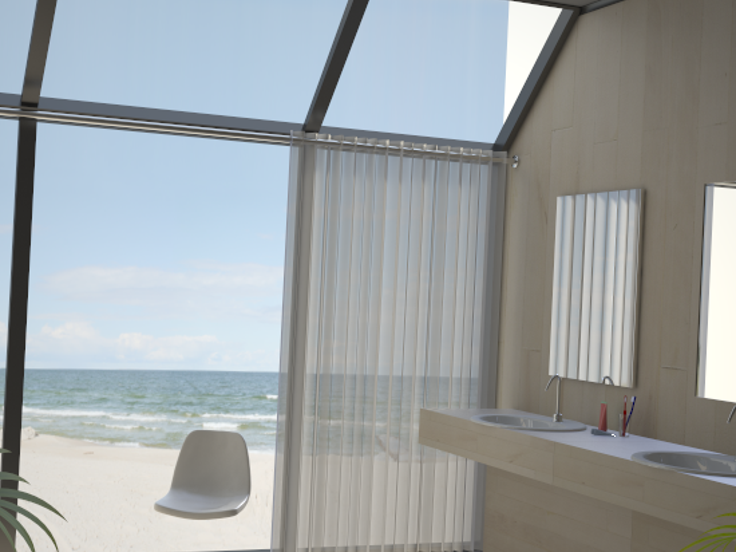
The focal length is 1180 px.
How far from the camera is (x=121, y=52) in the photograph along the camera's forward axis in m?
15.6

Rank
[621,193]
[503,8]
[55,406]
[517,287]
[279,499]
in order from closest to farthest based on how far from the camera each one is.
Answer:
1. [621,193]
2. [279,499]
3. [517,287]
4. [55,406]
5. [503,8]

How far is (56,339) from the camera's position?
15.4 meters

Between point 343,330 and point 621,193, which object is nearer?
point 621,193

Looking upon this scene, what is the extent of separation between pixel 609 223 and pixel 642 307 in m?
0.44

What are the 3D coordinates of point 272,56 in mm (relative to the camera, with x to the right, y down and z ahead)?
(-1303, -2973, 16050)

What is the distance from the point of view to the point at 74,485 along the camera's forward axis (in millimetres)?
15441

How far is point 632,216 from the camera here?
17.3ft

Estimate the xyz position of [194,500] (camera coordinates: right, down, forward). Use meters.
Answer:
(-0.77, 0.99, 5.22)

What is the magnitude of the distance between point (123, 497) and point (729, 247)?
12.2 meters

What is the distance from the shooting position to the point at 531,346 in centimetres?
601

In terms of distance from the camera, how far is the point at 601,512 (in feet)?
17.0

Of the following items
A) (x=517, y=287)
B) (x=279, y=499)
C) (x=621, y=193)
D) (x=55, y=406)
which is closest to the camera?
(x=621, y=193)

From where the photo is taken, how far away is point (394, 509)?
5947mm

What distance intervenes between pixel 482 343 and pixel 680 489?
2.11 metres

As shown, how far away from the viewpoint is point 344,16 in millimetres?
5456

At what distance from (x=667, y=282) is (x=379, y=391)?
1.59m

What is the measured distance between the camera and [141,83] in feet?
51.4

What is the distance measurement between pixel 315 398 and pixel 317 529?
65 centimetres

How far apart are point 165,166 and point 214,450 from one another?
425 inches

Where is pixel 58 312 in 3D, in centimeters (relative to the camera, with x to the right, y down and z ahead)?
(-407, 48, 1538)

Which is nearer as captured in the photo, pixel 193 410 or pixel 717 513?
pixel 717 513

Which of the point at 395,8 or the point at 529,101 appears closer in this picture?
the point at 529,101
